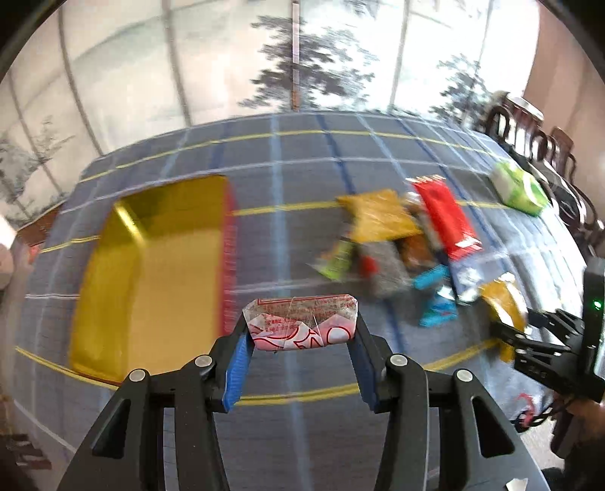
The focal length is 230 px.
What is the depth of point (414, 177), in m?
0.339
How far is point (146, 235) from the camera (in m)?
0.266
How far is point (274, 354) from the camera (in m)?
0.192
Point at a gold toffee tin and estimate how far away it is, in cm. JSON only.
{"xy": [151, 264], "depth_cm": 24.1}
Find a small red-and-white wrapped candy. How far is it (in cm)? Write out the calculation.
Position in the image: (302, 324)
Edges: (247, 326), (357, 320)
Size in pixels = sqrt((357 - 247)^2 + (326 - 320)^2) = 110 px
Real size: about 4.8 cm
Distance from the camera = focal length * real size / size in pixels = 230 * 4.8 / 110 = 10.0 cm
